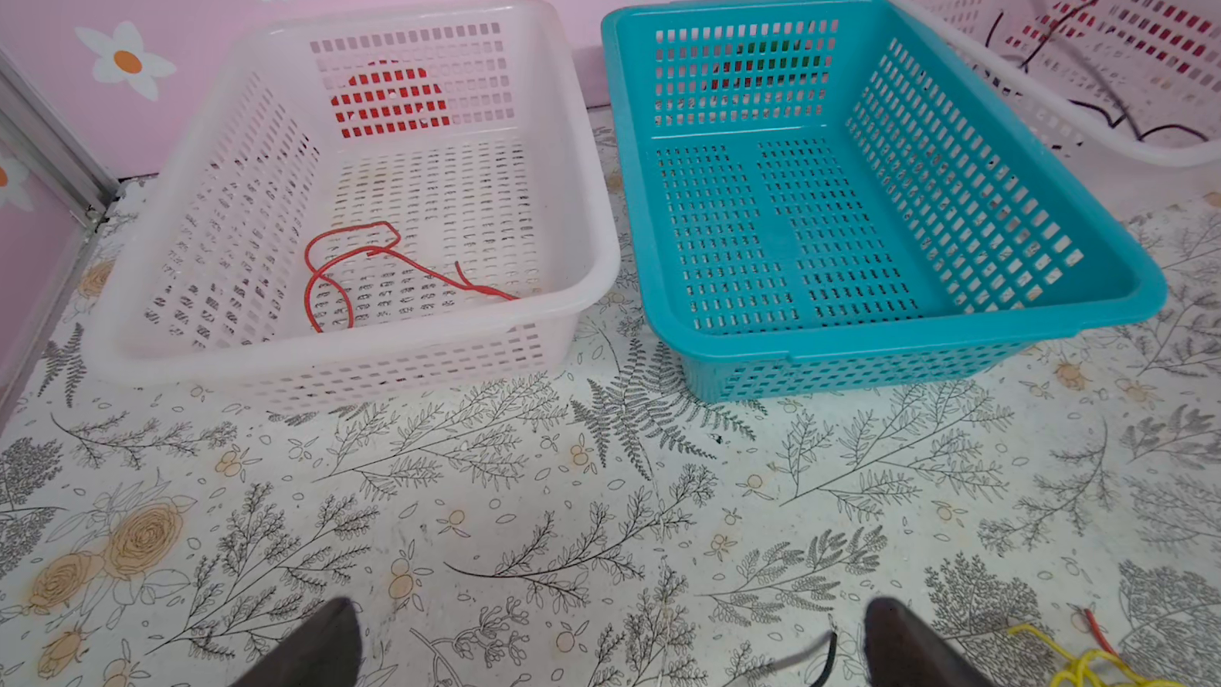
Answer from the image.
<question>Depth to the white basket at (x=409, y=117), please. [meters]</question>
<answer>The z-distance from the camera to the white basket at (x=409, y=117) is 0.498 m.</answer>
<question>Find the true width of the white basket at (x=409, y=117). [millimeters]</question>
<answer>Edge to edge, the white basket at (x=409, y=117) spans 265 mm.</answer>
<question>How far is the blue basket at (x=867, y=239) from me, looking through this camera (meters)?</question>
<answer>The z-distance from the camera to the blue basket at (x=867, y=239) is 0.424 m.</answer>
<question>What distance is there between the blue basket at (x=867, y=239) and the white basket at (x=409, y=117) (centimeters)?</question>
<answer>The 3D distance between the blue basket at (x=867, y=239) and the white basket at (x=409, y=117) comes to 42.9 cm.</answer>
